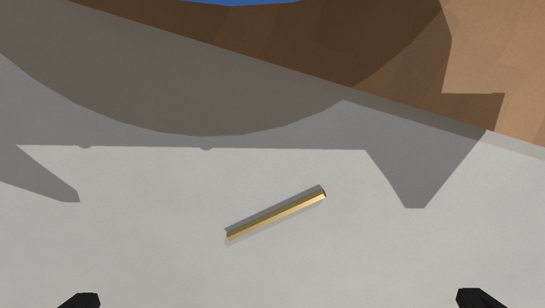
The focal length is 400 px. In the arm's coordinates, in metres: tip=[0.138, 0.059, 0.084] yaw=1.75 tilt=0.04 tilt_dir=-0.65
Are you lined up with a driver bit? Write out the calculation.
Driver bit: pixel (276, 214)
Where the gripper would land: (278, 232)
Offset right in the image ≈ -0.001 m
Offset up in the image ≈ 0.010 m
Image right, in the arm's axes = (cos(yaw), sin(yaw)) = (cos(1.75), sin(1.75)) = (-0.178, 0.984)
Image up, in the arm's axes = (-sin(yaw), cos(yaw)) = (-0.984, -0.178)
Move = offset right × image right + offset up × image up = -0.001 × (-0.178, 0.984) + 0.010 × (-0.984, -0.178) = (-0.010, -0.003) m
Target = tip + move = (0.138, 0.059) + (-0.010, -0.003) = (0.128, 0.056) m
Distance to move = √((-0.010)² + (-0.003)²) = 0.010 m
Lined up (within 0.02 m)? 0.010 < 0.02, so yes
